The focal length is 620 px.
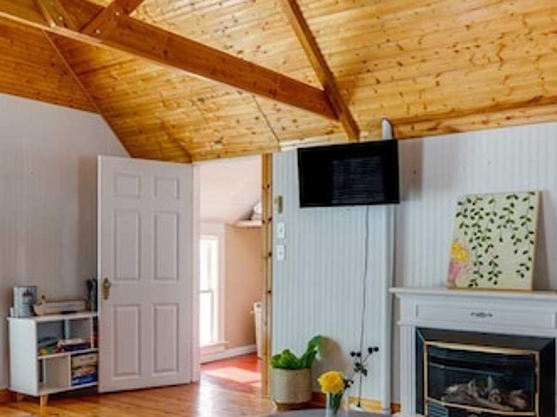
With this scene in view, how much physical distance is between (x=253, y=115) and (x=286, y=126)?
314 millimetres

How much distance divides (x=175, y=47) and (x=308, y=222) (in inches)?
79.1

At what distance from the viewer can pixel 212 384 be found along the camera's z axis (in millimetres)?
6042

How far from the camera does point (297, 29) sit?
4.50 metres

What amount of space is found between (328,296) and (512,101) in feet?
6.90

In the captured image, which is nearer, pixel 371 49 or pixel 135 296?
pixel 371 49

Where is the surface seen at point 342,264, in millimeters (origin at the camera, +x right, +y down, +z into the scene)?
(532, 470, 5109)

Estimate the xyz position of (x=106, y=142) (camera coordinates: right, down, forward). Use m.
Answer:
(-1.69, -0.64, 6.42)

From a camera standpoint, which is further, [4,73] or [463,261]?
[4,73]

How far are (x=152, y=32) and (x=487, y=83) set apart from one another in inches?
86.9

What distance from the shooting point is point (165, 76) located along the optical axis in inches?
218

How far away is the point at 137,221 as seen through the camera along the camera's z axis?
5949mm

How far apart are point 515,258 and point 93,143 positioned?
13.5ft

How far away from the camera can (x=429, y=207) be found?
4721 mm

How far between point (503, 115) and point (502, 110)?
0.04m

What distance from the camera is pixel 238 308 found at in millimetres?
7805

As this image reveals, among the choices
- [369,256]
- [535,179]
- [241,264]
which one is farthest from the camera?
[241,264]

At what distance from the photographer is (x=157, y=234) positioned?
6.08 metres

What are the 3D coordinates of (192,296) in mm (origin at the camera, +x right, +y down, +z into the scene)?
(-845, 888, 6243)

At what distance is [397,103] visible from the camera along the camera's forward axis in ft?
15.6

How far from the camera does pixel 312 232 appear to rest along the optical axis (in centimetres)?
532

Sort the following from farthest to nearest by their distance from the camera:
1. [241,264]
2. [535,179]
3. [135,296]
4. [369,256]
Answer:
[241,264], [135,296], [369,256], [535,179]

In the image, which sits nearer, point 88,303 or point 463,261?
point 463,261
